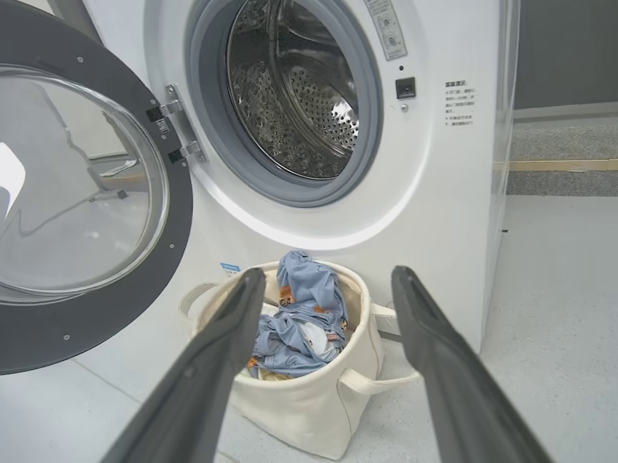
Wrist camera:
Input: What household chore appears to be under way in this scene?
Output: Doing laundry
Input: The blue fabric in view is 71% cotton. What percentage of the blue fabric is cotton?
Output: 71%
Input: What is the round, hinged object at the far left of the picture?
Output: An open washing machine door
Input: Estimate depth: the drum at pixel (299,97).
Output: 79.8 cm
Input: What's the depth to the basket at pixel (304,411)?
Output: 40.2 cm
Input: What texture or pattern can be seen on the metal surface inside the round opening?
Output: The metal is dotted with many small holes.
